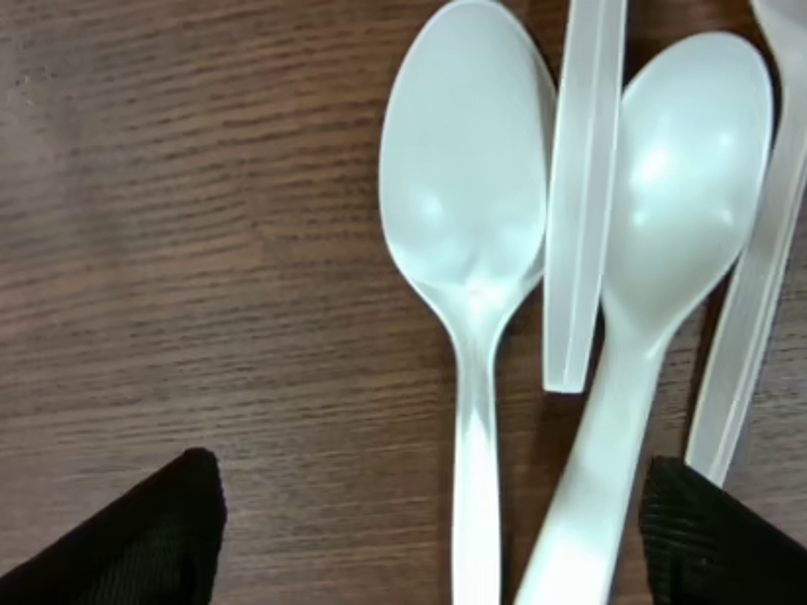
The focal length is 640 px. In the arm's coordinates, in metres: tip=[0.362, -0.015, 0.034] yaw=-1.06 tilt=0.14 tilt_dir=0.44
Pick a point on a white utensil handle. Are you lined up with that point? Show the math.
White utensil handle: pixel (568, 574)
Going straight down, the gripper lands at: (428, 351)
Offset right in the picture ≈ 0.033 m
Offset up in the picture ≈ -0.053 m
Picture right, in the arm's axes = (cos(yaw), sin(yaw)) = (cos(-1.06), sin(-1.06)) = (0.489, -0.872)
Picture up, in the arm's axes = (-sin(yaw), cos(yaw)) = (0.872, 0.489)
Move = offset right × picture right + offset up × picture up = 0.033 × (0.489, -0.872) + (-0.053) × (0.872, 0.489) = (-0.030, -0.055) m
Target = tip + move = (0.362, -0.015) + (-0.030, -0.055) = (0.332, -0.070) m
Length of the move = √((-0.030)² + (-0.055)²) = 0.063 m
Lined up (within 0.02 m)? 0.063 ≥ 0.02, so no
